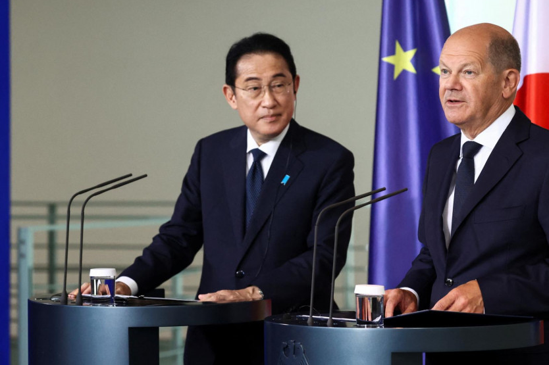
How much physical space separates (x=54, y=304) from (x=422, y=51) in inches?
112

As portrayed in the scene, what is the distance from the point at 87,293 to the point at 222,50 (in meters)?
12.2

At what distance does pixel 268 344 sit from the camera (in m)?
3.56

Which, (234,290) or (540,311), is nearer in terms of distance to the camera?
(540,311)

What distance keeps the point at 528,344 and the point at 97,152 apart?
13836 mm

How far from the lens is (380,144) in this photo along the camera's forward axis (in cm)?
672

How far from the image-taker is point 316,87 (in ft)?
54.6

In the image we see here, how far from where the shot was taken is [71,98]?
55.8ft

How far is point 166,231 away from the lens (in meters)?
5.26

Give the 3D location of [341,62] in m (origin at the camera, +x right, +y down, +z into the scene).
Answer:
(0.65, -1.16, 16.51)

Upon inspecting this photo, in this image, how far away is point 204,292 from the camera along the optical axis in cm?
500

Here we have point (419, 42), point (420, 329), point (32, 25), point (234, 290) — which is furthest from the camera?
point (32, 25)

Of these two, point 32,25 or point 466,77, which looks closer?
point 466,77

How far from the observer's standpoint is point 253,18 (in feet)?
54.3

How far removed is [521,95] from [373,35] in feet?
33.1

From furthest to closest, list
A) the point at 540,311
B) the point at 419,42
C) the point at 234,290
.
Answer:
the point at 419,42, the point at 234,290, the point at 540,311

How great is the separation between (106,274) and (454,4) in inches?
115

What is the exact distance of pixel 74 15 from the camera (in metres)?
16.9

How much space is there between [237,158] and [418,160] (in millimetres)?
1595

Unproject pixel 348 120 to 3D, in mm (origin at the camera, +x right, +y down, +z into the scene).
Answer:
(720, -602, 16585)

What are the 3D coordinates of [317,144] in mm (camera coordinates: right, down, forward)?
(130, -115, 5131)

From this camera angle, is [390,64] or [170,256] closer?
[170,256]

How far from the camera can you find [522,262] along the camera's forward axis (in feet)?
12.8
